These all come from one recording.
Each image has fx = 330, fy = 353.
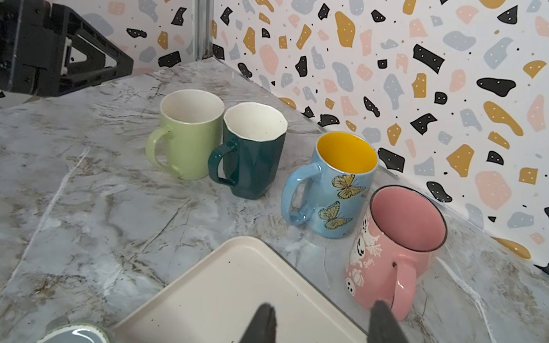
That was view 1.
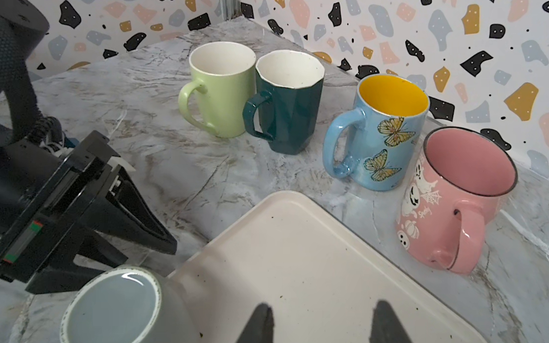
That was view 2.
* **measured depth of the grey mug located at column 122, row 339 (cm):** 21.7
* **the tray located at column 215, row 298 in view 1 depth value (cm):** 39.3
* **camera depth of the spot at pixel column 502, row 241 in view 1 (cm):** 52.5
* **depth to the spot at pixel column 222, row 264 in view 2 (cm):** 35.5
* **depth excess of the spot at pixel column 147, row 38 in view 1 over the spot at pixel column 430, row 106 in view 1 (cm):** 22.9
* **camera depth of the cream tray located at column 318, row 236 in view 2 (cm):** 37.4
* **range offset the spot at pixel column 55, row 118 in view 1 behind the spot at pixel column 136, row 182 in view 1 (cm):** 7.7
